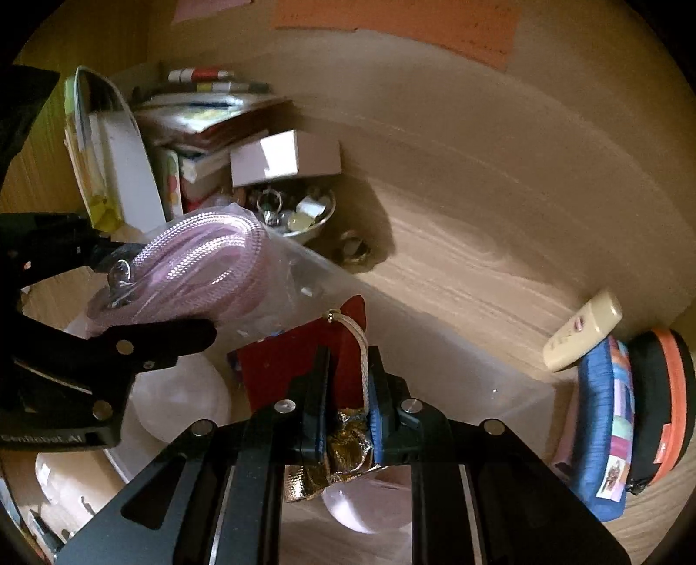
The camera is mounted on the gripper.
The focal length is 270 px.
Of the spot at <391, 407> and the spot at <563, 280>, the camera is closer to the spot at <391, 407>.
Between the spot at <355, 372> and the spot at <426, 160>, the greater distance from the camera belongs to the spot at <426, 160>.
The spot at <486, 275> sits 23.7 cm from the camera.
